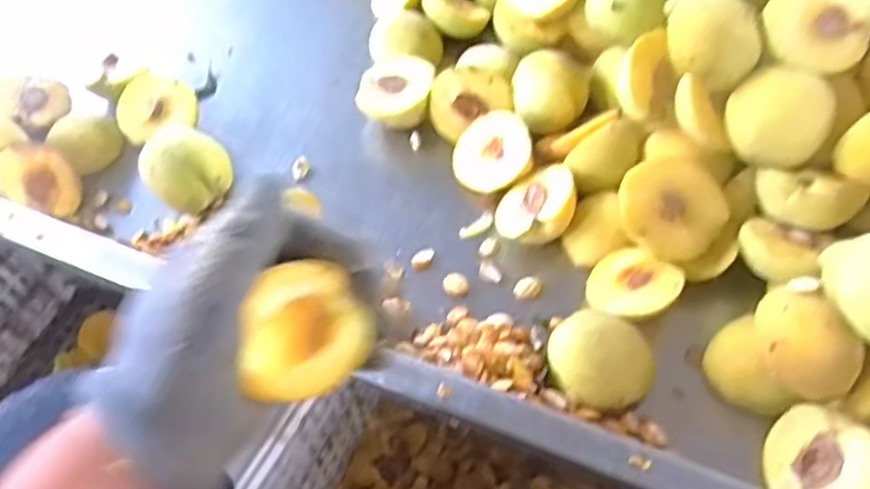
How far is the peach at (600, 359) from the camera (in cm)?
42.1
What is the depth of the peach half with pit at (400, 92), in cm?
55.2
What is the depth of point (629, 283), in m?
0.438
